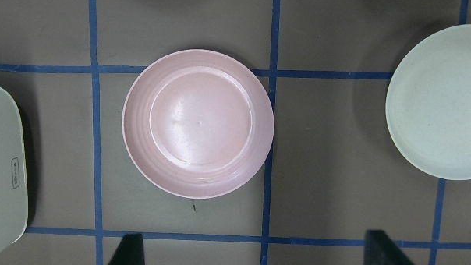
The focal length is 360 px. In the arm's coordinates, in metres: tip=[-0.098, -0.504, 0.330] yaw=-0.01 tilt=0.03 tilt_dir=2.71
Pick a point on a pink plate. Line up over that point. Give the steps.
Pink plate: pixel (198, 116)
Where the gripper would land: (240, 127)
Offset right in the picture ~ -0.058 m
Offset up in the picture ~ 0.015 m
Picture right, in the arm's axes = (cos(yaw), sin(yaw)) = (cos(-0.01), sin(-0.01)) = (1.000, -0.010)
Picture up, in the arm's axes = (-sin(yaw), cos(yaw)) = (0.010, 1.000)
Move = offset right * picture right + offset up * picture up = -0.058 * (1.000, -0.010) + 0.015 * (0.010, 1.000) = (-0.058, 0.016) m
Target = tip + move = (-0.098, -0.504) + (-0.058, 0.016) = (-0.156, -0.488) m
Length of the move = sqrt((-0.058)**2 + 0.016**2) = 0.060 m
Lined up before moving (within 0.02 m)? 0.060 >= 0.02, so no
